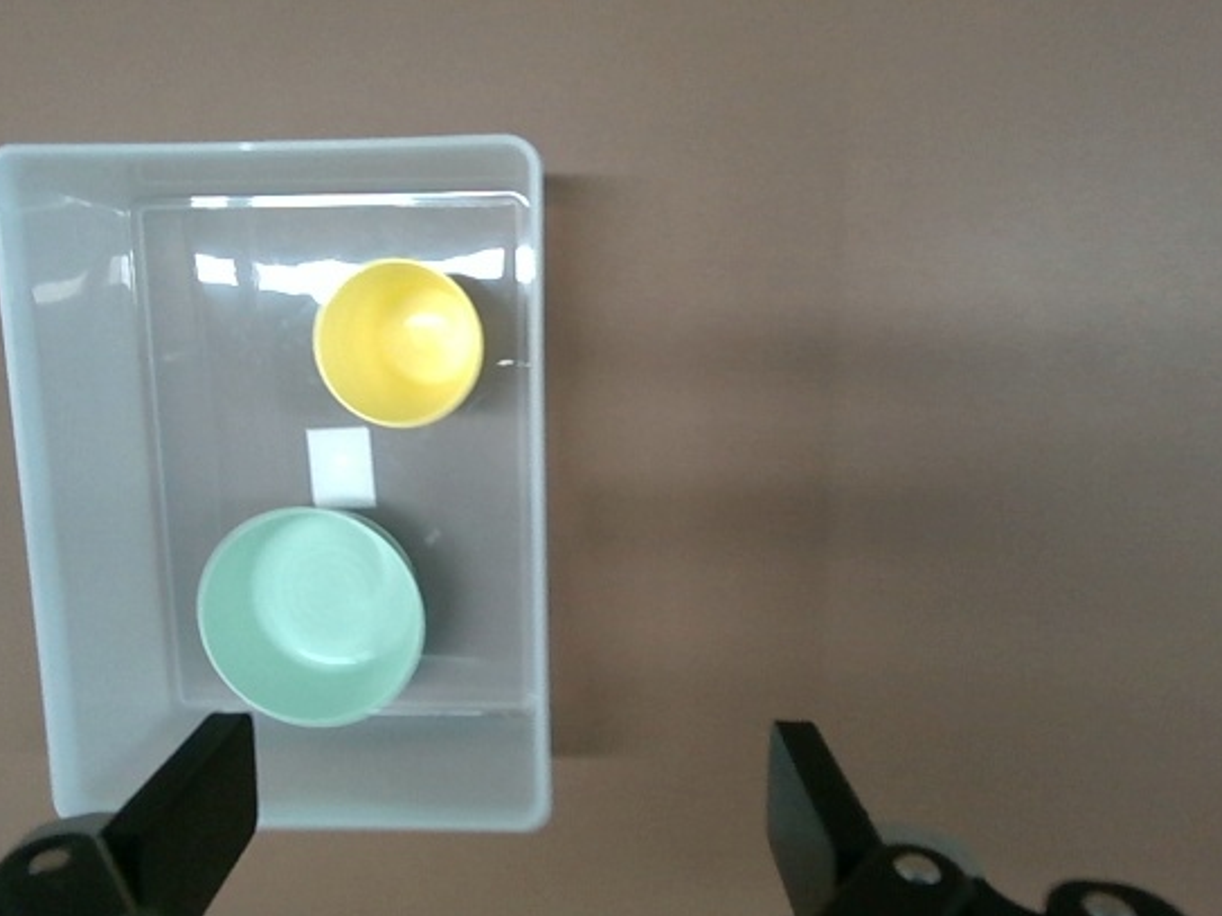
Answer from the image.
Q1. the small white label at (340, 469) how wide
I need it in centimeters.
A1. 3.6 centimeters

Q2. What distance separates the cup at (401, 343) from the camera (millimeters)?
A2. 473 millimeters

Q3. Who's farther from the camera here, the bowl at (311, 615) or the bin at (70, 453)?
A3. The bowl

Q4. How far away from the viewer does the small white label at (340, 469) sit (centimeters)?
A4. 49.7 centimeters

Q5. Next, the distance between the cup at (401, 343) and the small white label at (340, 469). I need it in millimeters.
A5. 83 millimeters

